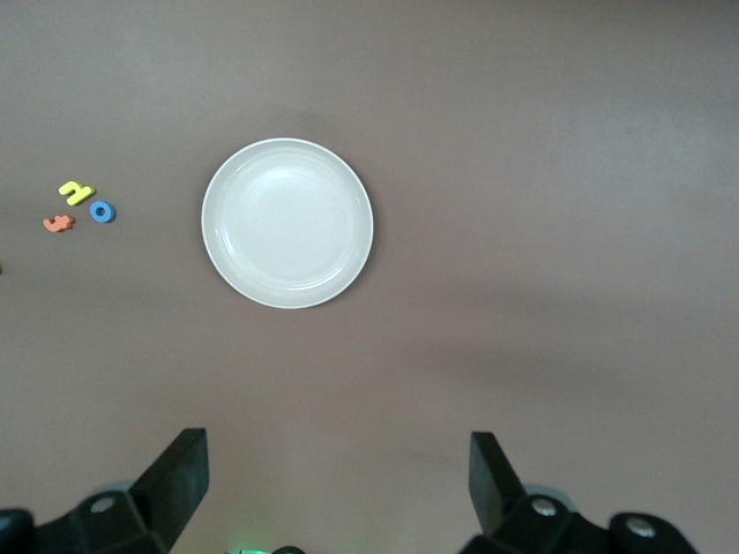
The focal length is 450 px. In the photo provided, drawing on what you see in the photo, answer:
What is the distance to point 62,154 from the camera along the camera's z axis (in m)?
0.520

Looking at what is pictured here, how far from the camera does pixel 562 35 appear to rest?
49.6 cm

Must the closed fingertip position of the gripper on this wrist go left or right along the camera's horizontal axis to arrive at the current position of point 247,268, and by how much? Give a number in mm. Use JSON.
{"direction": "left", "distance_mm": 142}

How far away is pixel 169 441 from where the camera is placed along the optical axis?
0.612 m

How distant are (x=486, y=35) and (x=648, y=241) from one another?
0.318 m

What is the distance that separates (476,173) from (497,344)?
0.722ft

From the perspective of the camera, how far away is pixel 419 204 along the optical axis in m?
0.539

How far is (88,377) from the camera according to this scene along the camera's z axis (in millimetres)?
589

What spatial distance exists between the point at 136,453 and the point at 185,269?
0.911 ft

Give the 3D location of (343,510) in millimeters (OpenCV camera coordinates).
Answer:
(-42, 334, 639)

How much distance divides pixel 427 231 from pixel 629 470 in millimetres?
450

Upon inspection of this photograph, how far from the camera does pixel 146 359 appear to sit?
22.96 inches

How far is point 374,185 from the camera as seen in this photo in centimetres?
53.3

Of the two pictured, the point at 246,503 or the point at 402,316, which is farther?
the point at 246,503

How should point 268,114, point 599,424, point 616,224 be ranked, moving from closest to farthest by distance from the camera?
point 268,114 < point 616,224 < point 599,424

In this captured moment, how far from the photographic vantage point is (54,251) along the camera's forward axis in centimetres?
54.8

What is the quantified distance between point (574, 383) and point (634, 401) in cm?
9.0

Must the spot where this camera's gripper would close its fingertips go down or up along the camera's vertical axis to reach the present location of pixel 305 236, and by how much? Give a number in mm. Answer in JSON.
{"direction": "up", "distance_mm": 112}

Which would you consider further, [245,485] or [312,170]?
[245,485]

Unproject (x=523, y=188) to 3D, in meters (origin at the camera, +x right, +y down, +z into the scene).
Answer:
(0.182, -0.108, 0.536)

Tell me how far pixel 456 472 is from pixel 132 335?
476 millimetres

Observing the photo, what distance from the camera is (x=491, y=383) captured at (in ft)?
1.949

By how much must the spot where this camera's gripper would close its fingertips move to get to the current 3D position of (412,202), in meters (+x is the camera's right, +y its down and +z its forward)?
(0.059, -0.152, 0.375)

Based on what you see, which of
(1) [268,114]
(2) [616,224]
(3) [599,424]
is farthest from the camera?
(3) [599,424]

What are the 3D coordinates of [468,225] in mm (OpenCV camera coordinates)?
(117, -65, 546)

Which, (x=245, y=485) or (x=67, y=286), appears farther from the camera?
(x=245, y=485)

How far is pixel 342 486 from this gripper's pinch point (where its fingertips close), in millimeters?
522
